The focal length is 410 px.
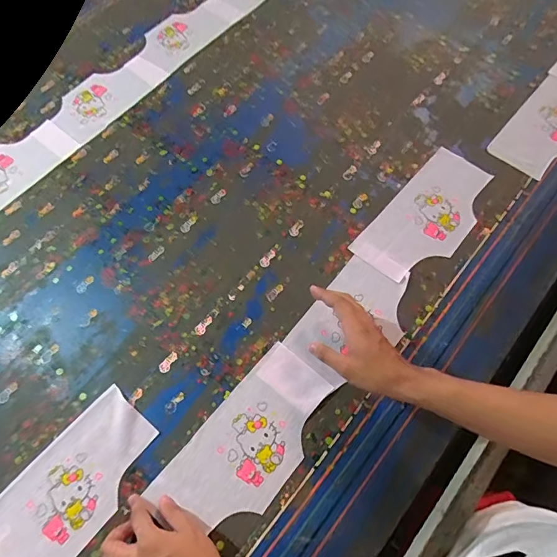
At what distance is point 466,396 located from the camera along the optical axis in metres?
0.461

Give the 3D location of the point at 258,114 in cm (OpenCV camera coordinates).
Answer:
(-4.0, -33.5, 84.1)

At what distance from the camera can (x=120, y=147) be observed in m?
0.819

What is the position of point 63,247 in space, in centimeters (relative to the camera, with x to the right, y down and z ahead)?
(-38.0, -5.4, 72.8)

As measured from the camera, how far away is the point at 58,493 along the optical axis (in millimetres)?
559

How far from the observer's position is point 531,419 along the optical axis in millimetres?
433

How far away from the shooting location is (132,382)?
2.024 ft

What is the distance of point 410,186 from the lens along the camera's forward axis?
74.5cm

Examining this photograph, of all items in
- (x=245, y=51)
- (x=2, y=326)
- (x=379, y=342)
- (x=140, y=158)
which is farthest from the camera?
(x=245, y=51)

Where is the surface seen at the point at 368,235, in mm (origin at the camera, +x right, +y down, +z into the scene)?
(153, -73, 701)

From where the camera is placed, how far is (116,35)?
38.70 inches

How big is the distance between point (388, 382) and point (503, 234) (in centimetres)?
39.3

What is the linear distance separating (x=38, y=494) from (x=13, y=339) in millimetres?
239

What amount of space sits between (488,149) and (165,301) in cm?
64.3

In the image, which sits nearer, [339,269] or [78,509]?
[78,509]

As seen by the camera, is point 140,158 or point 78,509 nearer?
point 78,509

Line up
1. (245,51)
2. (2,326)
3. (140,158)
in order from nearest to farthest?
(2,326), (140,158), (245,51)

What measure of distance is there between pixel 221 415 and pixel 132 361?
163 millimetres

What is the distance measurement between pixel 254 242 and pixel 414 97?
18.27 inches

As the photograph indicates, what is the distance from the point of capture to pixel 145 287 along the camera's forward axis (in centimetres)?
68.2

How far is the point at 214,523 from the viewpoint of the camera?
52.8 cm

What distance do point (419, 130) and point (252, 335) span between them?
20.45 inches

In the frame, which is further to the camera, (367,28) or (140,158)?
(367,28)
